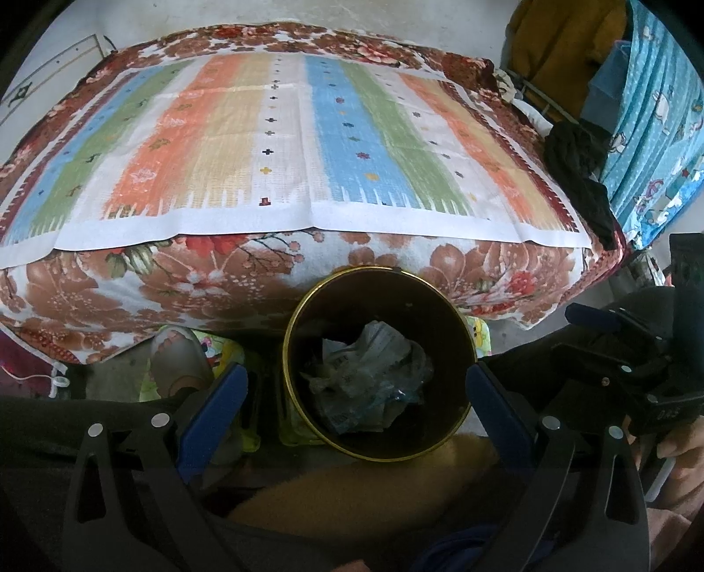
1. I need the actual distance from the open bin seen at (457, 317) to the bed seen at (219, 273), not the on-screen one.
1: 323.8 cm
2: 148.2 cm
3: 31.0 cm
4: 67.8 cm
3: 31.0 cm
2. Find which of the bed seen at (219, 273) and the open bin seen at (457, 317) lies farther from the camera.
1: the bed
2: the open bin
2: the open bin
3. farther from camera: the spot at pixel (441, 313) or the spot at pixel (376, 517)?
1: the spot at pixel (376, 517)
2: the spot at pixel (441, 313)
2: the spot at pixel (441, 313)
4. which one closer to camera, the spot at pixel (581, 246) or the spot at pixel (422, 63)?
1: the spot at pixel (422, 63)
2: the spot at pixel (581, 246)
2: the spot at pixel (581, 246)
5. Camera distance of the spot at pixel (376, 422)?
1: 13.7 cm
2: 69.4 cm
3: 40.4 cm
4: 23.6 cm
3: 40.4 cm
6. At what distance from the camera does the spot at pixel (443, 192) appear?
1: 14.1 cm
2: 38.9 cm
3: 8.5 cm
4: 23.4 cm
2: 38.9 cm
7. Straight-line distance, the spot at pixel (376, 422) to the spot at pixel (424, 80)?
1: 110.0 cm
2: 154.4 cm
1: 110.0 cm
